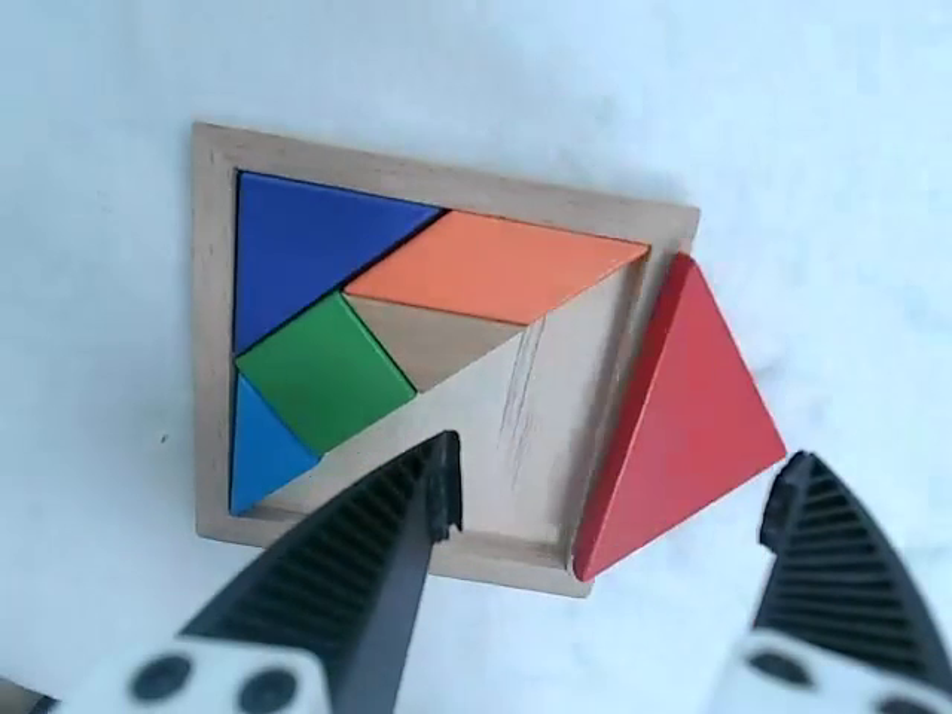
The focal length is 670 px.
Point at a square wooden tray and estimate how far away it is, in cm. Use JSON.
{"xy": [445, 174], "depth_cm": 16.4}
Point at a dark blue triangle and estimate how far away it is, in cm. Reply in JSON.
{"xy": [305, 253], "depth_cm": 17.6}
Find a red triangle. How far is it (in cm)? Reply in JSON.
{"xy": [677, 418], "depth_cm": 18.5}
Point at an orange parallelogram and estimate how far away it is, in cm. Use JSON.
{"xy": [491, 268], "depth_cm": 17.3}
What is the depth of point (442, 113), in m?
0.17
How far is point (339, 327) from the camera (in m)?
0.18
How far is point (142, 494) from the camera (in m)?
0.22
